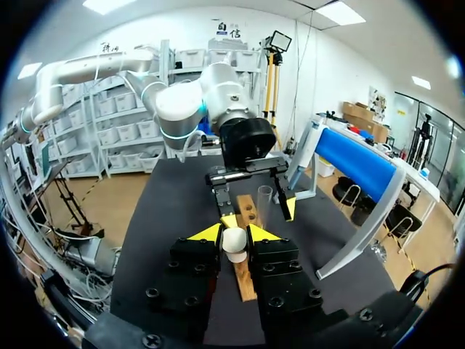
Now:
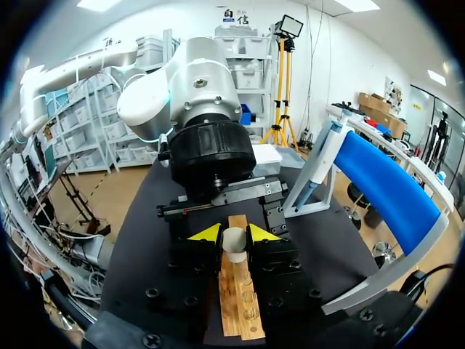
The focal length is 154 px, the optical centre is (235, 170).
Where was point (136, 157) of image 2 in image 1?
[128, 164]
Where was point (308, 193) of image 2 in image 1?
[296, 178]
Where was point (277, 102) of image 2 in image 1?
[265, 112]
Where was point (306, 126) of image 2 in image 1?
[291, 135]
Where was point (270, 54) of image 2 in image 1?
[259, 67]
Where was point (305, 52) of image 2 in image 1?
[292, 65]
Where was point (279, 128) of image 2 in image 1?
hidden
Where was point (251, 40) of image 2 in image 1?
[242, 54]
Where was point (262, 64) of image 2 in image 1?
[251, 76]
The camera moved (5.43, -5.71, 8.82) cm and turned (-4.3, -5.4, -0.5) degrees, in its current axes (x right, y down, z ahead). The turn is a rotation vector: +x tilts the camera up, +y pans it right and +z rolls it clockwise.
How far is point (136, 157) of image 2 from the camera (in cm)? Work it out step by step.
In image 1: (128, 164)
Lens distortion: too large to triangulate
Estimated depth ≈ 186.2 cm
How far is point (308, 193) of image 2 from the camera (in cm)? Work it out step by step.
In image 1: (296, 178)
Lens distortion: too large to triangulate
Estimated depth ≈ 28.1 cm
